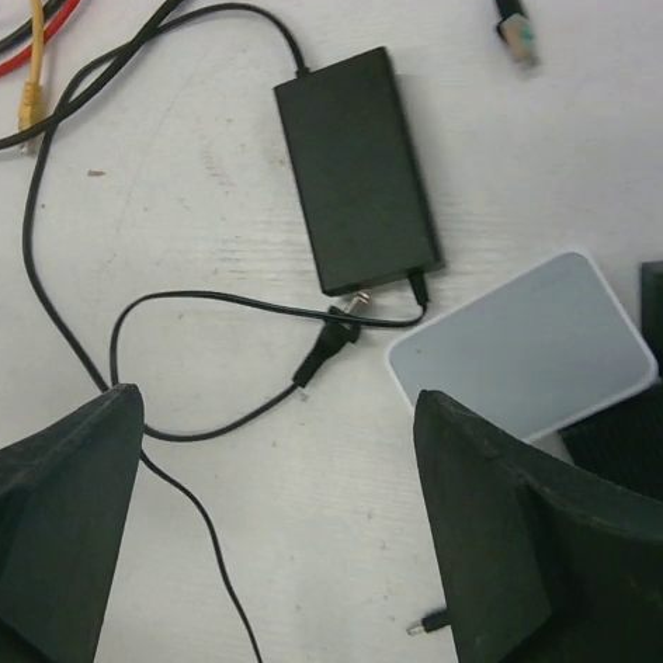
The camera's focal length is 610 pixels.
**In this image, is the plug at (x=340, y=333) less than 8.2 in from the tips of the fingers?**
yes

